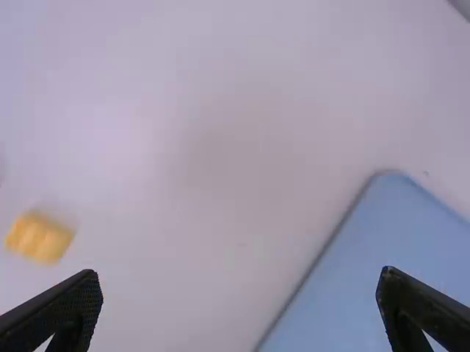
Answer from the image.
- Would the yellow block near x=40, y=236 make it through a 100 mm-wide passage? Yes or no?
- yes
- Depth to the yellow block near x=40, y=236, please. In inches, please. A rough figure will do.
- 11 in
